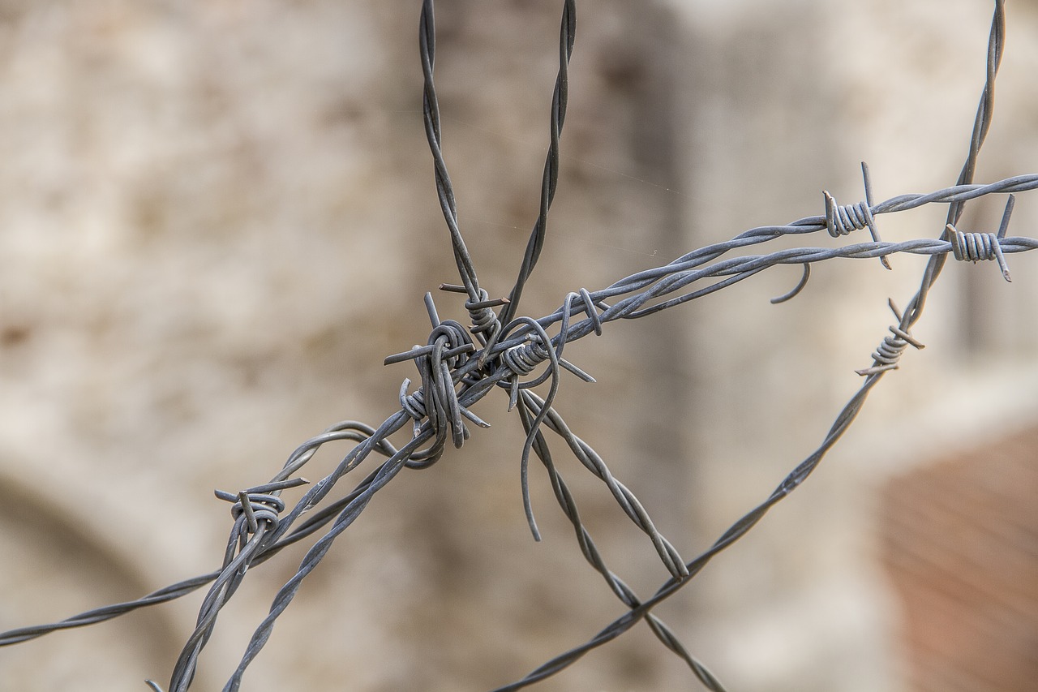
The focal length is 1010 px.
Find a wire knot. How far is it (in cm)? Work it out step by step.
Position in the image: (852, 215)
Edges: (827, 191), (888, 268)
Span in pixels = sqrt((888 - 827)^2 + (268 - 191)^2) = 98 px
Real span ≈ 2.7 cm
Depth = focal length * real span / span in pixels = 1010 * 2.7 / 98 = 27.8 cm
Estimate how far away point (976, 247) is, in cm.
27.8
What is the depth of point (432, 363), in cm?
26.8
